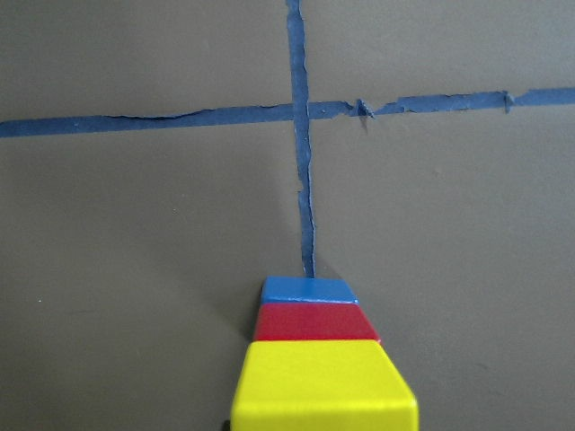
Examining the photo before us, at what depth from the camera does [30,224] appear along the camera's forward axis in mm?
253

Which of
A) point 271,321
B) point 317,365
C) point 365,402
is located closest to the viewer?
point 365,402

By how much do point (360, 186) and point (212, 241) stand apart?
0.317 ft

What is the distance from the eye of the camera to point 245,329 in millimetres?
260

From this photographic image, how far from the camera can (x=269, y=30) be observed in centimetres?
24.8

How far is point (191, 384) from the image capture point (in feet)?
0.860

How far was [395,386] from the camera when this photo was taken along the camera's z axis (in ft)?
0.412

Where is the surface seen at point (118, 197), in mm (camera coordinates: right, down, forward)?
(-103, -13, 253)

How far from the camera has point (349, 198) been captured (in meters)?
0.256

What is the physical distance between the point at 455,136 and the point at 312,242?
0.355ft

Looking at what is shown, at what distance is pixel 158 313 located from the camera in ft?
0.849

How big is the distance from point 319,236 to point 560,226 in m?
0.150

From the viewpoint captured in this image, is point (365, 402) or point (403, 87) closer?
point (365, 402)

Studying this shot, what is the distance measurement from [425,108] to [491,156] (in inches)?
2.00

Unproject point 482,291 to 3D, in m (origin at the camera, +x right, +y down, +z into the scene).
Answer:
(0.121, 0.046, 0.261)

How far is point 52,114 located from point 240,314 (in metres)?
0.165

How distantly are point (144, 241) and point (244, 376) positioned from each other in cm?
14.9

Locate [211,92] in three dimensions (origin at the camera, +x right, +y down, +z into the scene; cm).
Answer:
(-4.6, -7.5, 25.0)

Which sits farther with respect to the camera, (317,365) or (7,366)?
(7,366)

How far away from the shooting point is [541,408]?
0.877 feet

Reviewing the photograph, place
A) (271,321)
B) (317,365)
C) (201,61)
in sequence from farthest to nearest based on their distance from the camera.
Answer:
(201,61), (271,321), (317,365)

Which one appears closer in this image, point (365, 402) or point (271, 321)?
point (365, 402)

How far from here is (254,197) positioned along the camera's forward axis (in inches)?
10.02
